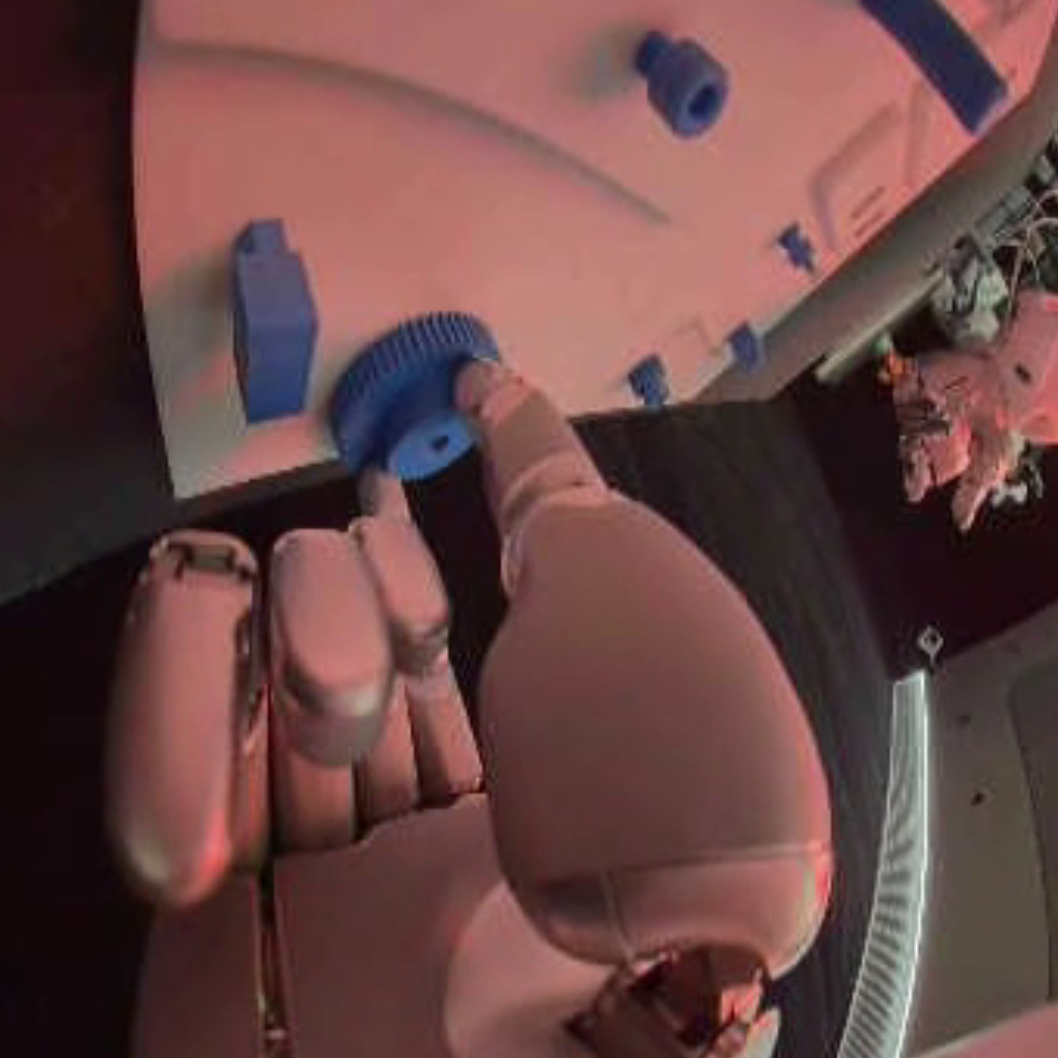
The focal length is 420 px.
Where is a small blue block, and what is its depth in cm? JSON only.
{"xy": [272, 294], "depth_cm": 6.4}
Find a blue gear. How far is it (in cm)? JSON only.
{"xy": [371, 418], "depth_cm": 12.4}
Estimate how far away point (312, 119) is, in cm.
5.5
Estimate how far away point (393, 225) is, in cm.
8.5
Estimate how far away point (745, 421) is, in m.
1.45
